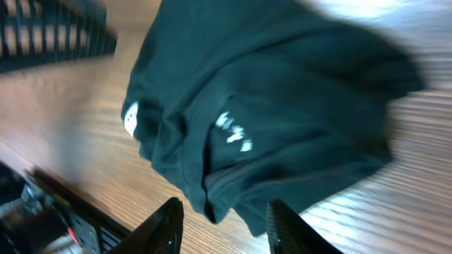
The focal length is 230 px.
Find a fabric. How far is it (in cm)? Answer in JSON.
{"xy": [265, 84], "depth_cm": 14.2}
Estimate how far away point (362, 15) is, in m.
0.132
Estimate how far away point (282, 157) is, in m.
0.151
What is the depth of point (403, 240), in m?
0.157
